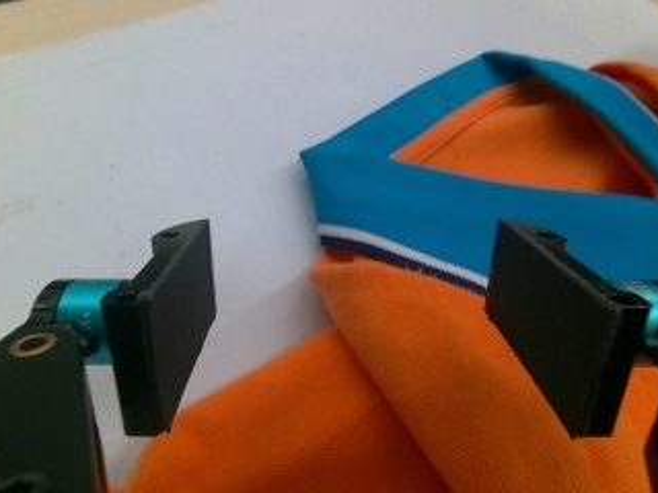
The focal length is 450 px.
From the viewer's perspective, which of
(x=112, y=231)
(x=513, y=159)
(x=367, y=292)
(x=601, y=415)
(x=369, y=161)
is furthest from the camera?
(x=513, y=159)

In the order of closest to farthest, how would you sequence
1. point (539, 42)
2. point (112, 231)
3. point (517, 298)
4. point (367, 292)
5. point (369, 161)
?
point (517, 298) < point (367, 292) < point (112, 231) < point (369, 161) < point (539, 42)

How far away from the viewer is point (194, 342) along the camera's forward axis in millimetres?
94

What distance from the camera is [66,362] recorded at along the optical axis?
6.1 cm

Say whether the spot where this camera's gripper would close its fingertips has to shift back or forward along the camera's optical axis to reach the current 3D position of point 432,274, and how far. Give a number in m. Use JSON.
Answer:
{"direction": "forward", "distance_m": 0.042}

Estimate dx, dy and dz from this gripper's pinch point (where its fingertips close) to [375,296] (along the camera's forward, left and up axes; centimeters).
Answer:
(2.6, -0.9, -0.8)

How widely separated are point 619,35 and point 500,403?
0.34 meters

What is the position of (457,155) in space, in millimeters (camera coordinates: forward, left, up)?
(211, -60, 43)

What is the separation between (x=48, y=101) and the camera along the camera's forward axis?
0.635 ft

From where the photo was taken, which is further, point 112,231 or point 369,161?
point 369,161

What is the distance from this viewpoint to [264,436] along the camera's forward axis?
0.11 m

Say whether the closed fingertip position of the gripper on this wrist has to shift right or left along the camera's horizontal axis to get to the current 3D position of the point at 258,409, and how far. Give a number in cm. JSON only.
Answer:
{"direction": "left", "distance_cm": 2.4}

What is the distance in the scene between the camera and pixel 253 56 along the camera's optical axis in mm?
237

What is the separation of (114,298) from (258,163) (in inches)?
5.16

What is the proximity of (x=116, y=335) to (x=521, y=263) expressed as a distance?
80mm

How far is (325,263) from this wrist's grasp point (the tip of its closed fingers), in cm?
5.2

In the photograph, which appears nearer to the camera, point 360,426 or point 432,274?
point 360,426

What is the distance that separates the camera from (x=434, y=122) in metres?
0.22

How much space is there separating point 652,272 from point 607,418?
0.375ft

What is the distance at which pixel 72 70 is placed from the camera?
0.21 meters

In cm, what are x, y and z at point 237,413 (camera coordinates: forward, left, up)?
(12.3, 2.5, -4.6)

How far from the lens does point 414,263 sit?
15.9 cm

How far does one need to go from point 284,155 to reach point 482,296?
105mm

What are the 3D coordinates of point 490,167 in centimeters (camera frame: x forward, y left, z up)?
(21.1, -7.5, 3.7)

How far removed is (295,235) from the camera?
0.579ft

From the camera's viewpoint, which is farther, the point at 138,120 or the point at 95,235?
the point at 138,120

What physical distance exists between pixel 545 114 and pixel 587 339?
0.613 ft
